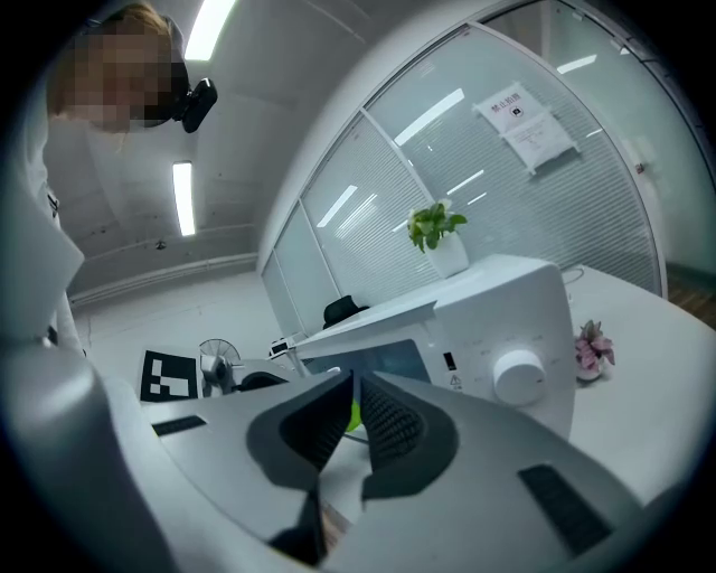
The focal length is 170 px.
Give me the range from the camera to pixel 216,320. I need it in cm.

~253.4 centimetres.

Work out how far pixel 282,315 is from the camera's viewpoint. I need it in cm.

~276.5 centimetres.

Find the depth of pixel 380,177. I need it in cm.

~104.2 centimetres.

